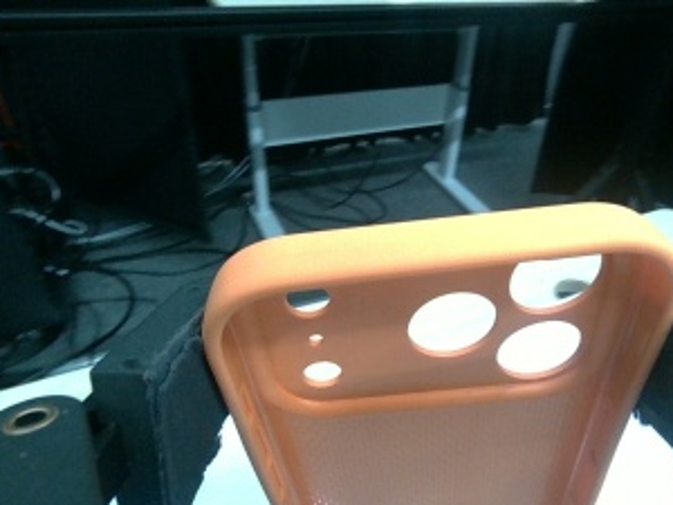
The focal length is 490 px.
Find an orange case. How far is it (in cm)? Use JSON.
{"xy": [438, 445], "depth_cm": 10.3}
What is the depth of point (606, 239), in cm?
6.8
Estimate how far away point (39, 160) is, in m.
1.357
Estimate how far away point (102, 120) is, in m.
1.239
